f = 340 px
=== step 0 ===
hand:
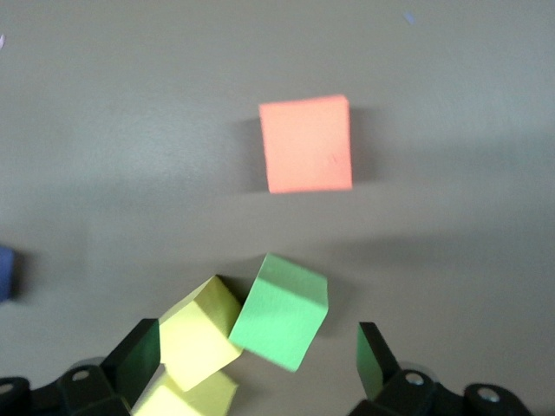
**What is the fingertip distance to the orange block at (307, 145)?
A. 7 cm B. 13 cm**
B

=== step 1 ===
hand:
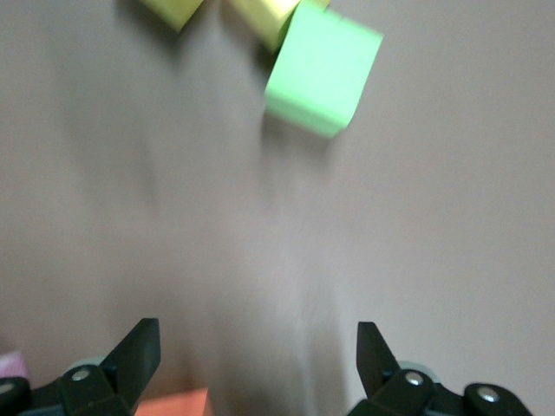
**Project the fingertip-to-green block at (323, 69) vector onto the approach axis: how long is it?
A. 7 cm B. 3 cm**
A

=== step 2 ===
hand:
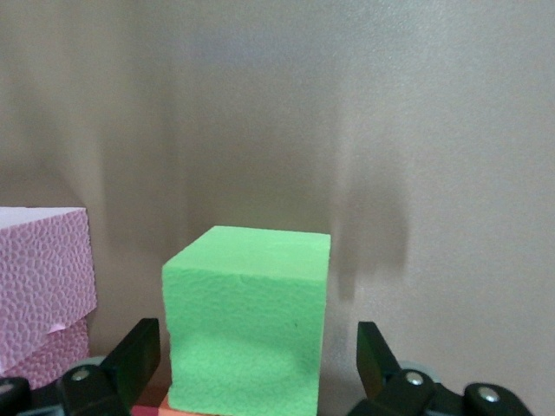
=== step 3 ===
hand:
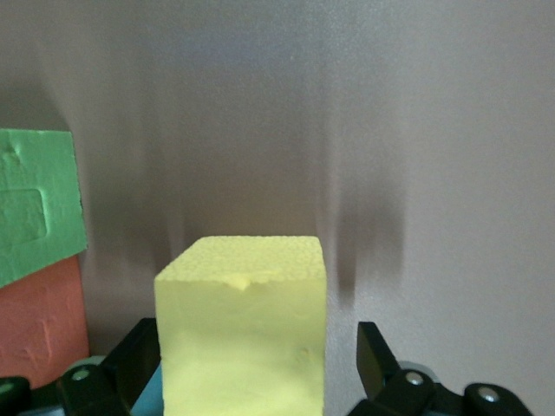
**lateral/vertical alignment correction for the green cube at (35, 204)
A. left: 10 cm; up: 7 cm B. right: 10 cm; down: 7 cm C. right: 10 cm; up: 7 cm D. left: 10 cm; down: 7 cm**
A

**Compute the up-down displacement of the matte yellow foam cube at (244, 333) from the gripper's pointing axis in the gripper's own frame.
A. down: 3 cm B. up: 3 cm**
B

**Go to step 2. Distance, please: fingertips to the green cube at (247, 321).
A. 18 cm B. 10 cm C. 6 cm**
C

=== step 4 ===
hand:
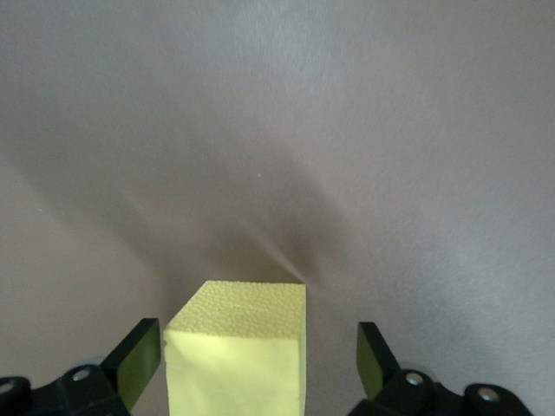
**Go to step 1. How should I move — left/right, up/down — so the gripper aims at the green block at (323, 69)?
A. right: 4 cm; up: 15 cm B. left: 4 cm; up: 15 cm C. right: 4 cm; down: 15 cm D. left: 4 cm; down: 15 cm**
A

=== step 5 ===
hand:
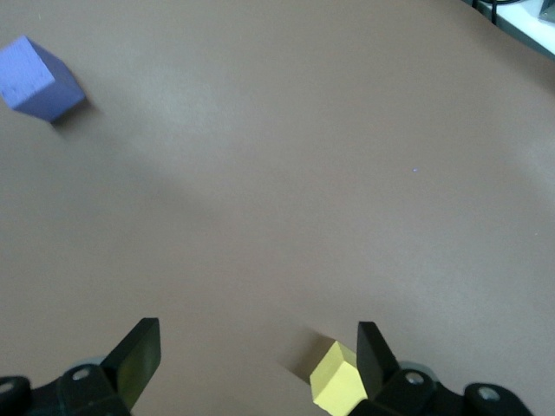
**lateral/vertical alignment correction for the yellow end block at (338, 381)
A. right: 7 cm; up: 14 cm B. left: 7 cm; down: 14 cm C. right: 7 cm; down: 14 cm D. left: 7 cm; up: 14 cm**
C

